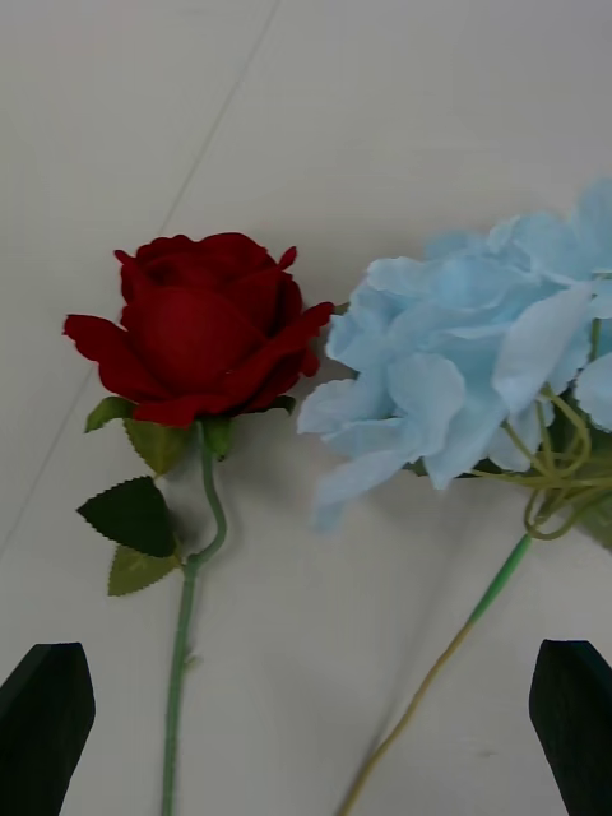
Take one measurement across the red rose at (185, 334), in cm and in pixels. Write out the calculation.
Real size: about 7.8 cm
Endpoints: (109, 389), (295, 255)
Size in the image = sqrt((295 - 109)^2 + (389 - 255)^2) = 229 px
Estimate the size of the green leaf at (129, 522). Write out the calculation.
Real size: about 3.0 cm
Endpoints: (112, 487), (145, 554)
Size in the image = sqrt((145 - 112)^2 + (554 - 487)^2) = 75 px
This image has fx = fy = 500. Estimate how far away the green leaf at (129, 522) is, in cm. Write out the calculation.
Depth = focal length * real size / size in the image = 500 * 3.0 / 75 = 20.0 cm
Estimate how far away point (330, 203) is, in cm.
20.6
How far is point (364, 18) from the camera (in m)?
0.194
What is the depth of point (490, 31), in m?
0.183
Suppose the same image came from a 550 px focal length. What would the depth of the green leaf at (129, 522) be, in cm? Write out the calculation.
Depth = focal length * real size / size in the image = 550 * 3.0 / 75 = 22.0 cm
